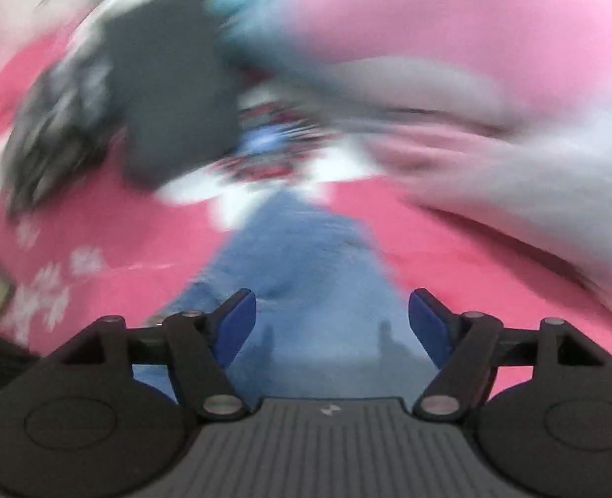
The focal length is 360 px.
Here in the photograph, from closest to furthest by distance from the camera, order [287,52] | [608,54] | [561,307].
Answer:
[608,54]
[561,307]
[287,52]

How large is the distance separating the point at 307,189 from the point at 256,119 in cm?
11.8

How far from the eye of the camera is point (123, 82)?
36.0 cm

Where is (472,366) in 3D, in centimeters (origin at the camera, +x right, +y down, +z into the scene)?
(3.4, 2.5, 6.9)

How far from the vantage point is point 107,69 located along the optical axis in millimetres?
359

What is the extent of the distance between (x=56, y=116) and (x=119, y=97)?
0.323 ft

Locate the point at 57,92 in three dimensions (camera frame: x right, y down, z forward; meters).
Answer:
(-0.336, -0.198, 0.378)

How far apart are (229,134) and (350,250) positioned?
0.18 metres

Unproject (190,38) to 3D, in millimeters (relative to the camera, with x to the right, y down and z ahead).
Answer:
(-145, -251, 382)

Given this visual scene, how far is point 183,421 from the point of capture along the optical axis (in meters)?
0.06

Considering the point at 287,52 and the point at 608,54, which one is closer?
the point at 608,54

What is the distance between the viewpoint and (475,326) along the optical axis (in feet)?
0.28

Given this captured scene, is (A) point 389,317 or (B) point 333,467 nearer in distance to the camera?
(B) point 333,467

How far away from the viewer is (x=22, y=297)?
31.2 cm

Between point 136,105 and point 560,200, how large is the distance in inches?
15.96

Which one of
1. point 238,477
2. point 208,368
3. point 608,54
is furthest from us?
point 608,54

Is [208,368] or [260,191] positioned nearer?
[208,368]

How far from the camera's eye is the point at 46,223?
0.36 meters

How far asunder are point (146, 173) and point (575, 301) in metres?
0.41

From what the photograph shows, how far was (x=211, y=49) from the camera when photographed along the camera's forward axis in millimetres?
387

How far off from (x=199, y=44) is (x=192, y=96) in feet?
0.26

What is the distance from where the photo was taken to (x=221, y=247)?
0.32m

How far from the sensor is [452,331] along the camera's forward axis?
95mm
